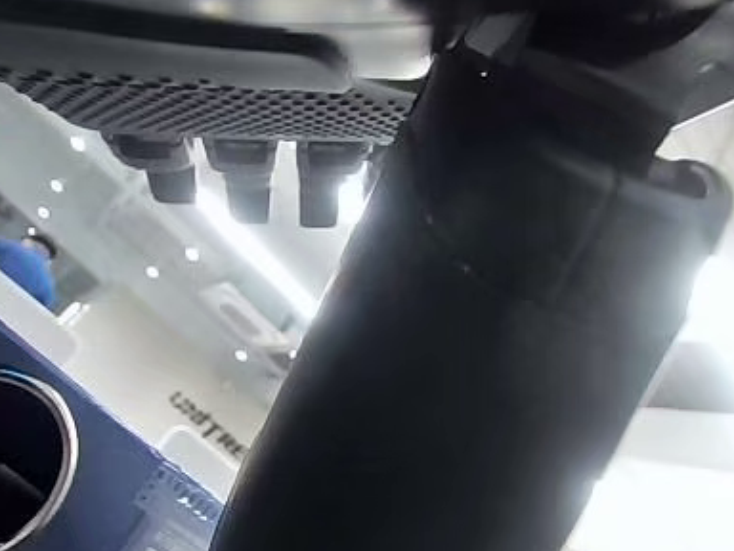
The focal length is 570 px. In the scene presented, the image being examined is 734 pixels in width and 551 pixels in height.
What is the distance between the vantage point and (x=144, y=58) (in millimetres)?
61

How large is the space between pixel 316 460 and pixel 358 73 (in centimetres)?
4.1

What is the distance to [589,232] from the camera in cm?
5.0

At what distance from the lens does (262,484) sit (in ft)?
0.194

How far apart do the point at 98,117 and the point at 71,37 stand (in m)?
0.032

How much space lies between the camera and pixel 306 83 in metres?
0.068

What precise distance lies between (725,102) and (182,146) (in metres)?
0.104

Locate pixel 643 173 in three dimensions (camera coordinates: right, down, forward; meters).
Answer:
(0.023, -0.008, 0.050)

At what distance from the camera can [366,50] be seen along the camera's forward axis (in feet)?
0.191

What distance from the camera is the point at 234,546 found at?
0.062 meters

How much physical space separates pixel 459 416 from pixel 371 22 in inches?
1.46

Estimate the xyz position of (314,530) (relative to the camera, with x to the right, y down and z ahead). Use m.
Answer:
(-0.005, 0.026, 0.056)

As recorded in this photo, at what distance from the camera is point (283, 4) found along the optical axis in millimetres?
52

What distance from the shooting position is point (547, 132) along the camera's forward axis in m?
0.049

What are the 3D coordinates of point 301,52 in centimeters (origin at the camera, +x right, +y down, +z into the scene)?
(-0.7, -2.3, 5.9)

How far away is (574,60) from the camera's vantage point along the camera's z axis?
1.96 inches

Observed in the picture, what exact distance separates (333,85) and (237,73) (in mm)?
11
